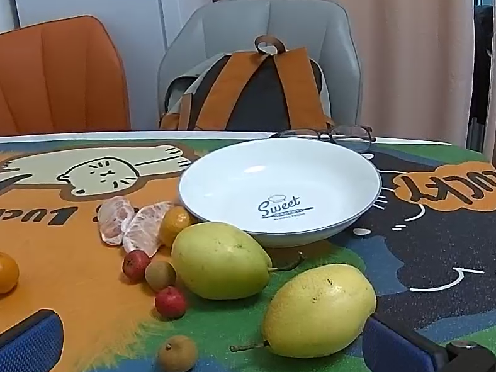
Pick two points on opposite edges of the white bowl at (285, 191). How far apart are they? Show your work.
Real size ≈ 19.8 cm
Opposite edges: (180, 197), (381, 187)
Size in pixels = √((381 − 180)² + (197 − 187)²) = 201 px
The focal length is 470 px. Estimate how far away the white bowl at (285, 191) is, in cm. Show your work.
Distance = focal length × real size ÷ size in pixels = 470 × 19.8 ÷ 201 = 46.3 cm
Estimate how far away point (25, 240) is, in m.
0.491
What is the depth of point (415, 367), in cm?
9.4
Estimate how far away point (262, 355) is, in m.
0.324
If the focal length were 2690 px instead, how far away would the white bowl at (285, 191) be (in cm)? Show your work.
Distance = focal length × real size ÷ size in pixels = 2690 × 19.8 ÷ 201 = 265.0 cm
